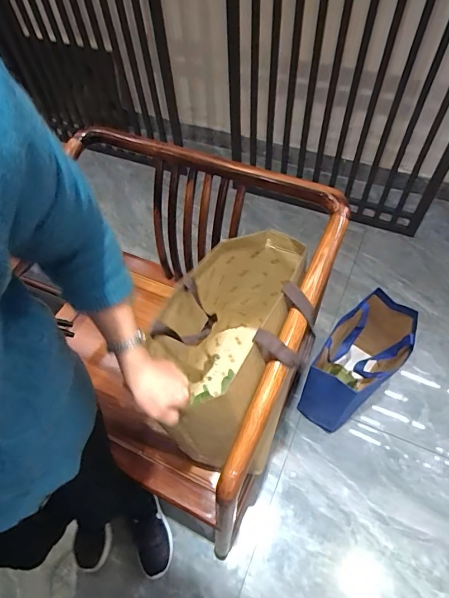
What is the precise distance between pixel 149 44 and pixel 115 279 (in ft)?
5.631

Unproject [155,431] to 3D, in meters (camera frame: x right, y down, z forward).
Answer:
(-0.147, 0.282, 0.818)

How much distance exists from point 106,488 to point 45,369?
30.08 inches

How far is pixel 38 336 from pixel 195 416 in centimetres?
24.6

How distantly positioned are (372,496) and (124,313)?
1022 millimetres

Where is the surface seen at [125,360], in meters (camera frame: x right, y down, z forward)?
(-0.122, 0.075, 0.471)

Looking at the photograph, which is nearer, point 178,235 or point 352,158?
point 178,235

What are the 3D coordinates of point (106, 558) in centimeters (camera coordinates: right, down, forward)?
(-31.7, 70.0, 103.7)

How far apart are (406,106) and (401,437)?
1.216 metres

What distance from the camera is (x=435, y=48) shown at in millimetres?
1216

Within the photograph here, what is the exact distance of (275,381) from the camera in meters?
0.583

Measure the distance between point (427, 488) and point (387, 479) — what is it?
0.107 metres

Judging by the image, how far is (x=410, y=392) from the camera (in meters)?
1.275

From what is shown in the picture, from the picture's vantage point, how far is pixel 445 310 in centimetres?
143.5

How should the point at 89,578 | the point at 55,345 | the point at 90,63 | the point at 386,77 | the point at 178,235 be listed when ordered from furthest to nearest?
the point at 90,63 → the point at 386,77 → the point at 89,578 → the point at 178,235 → the point at 55,345

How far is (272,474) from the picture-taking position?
1.171 m

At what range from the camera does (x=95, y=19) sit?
1680 millimetres

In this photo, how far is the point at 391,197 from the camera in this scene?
180.8cm

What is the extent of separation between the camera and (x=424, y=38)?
1205mm

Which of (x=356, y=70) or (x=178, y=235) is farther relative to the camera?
(x=356, y=70)

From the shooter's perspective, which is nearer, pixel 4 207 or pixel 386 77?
pixel 4 207

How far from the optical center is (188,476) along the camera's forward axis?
0.776 m

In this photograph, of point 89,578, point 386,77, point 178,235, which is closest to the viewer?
point 178,235
